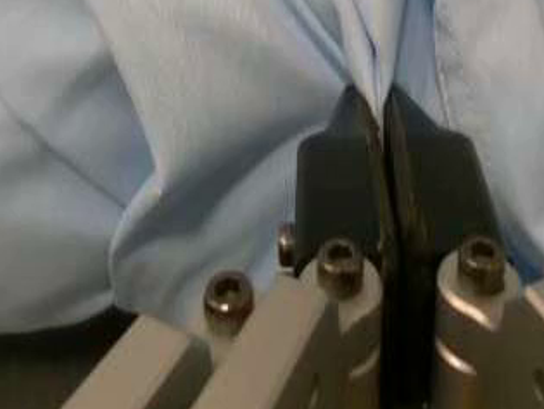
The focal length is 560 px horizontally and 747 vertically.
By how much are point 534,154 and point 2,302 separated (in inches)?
6.10

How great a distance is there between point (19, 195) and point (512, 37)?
14.2 centimetres

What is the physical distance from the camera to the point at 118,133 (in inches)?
6.39

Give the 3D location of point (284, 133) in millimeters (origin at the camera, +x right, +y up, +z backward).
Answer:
(4, 15, -156)

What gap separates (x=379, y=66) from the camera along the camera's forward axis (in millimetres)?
141

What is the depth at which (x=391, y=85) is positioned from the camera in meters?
0.140

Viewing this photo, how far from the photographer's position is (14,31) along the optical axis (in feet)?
0.527

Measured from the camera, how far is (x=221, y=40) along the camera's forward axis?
0.486 feet

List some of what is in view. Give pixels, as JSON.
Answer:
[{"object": "blue shirt", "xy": [118, 21]}]

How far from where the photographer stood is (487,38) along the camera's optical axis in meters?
0.141

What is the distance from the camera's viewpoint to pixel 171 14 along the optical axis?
0.487 ft

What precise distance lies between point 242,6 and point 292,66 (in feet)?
0.059

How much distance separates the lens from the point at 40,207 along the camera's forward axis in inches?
6.64

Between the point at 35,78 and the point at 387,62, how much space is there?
0.321 ft

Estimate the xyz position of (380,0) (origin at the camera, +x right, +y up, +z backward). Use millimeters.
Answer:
(29, 40, -142)
